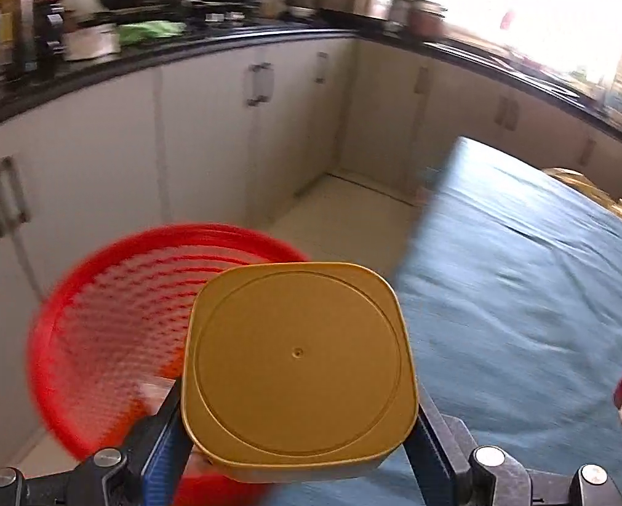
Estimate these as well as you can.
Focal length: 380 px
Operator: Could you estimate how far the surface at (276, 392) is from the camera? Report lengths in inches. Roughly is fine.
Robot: The surface at (276, 392) appears at a camera distance of 4 in.
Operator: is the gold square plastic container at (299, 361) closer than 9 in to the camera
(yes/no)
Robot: yes
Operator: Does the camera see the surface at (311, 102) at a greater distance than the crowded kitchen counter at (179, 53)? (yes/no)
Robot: yes
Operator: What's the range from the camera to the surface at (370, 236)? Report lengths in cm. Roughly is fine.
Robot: In camera coordinates, the surface at (370, 236) has a depth of 155 cm.
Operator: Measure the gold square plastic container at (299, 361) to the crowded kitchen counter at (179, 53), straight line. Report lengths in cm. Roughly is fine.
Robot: Measured in 3D, the distance from the gold square plastic container at (299, 361) to the crowded kitchen counter at (179, 53) is 82 cm.
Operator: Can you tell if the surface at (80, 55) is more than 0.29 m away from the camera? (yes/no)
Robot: yes
